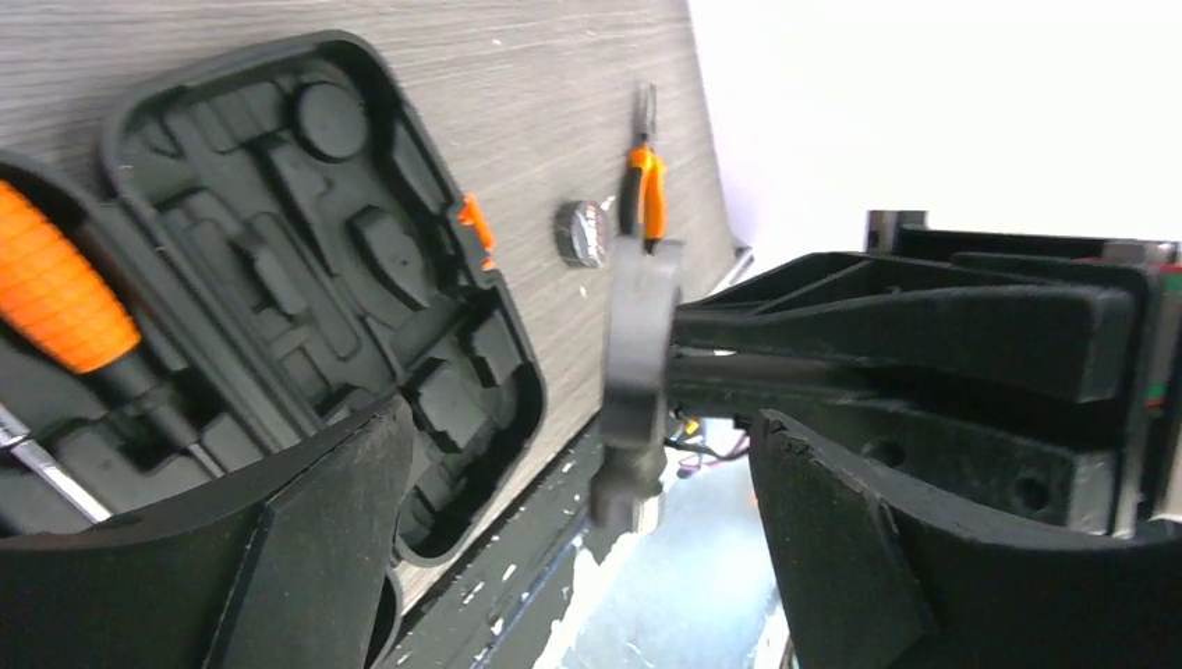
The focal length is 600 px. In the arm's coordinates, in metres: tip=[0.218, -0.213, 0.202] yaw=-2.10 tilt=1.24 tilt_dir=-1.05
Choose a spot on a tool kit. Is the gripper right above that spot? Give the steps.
Tool kit: at (259, 291)
Spot straight below the gripper: (242, 401)
Offset right in the image ~ 0.008 m
Offset up in the image ~ 0.046 m
Image right, in the arm's axes = (cos(yaw), sin(yaw)) = (cos(-2.10), sin(-2.10)) = (-0.505, -0.863)
Image up, in the arm's axes = (-sin(yaw), cos(yaw)) = (0.863, -0.505)
Move = offset right * image right + offset up * image up = 0.008 * (-0.505, -0.863) + 0.046 * (0.863, -0.505) = (0.036, -0.030) m
Target = tip + move = (0.218, -0.213) + (0.036, -0.030) = (0.254, -0.243) m
Distance to move = sqrt(0.036**2 + (-0.030)**2) = 0.047 m
Lined up (within 0.02 m)? 0.047 >= 0.02, so no
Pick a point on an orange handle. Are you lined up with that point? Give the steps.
Orange handle: at (59, 305)
Spot straight below the gripper: (242, 401)
Offset right in the image ~ -0.061 m
Offset up in the image ~ 0.031 m
Image right, in the arm's axes = (cos(yaw), sin(yaw)) = (cos(-2.10), sin(-2.10)) = (-0.505, -0.863)
Image up, in the arm's axes = (-sin(yaw), cos(yaw)) = (0.863, -0.505)
Move = offset right * image right + offset up * image up = -0.061 * (-0.505, -0.863) + 0.031 * (0.863, -0.505) = (0.058, 0.037) m
Target = tip + move = (0.218, -0.213) + (0.058, 0.037) = (0.276, -0.176) m
Distance to move = sqrt(0.058**2 + 0.037**2) = 0.069 m
Lined up (within 0.02 m)? 0.069 >= 0.02, so no
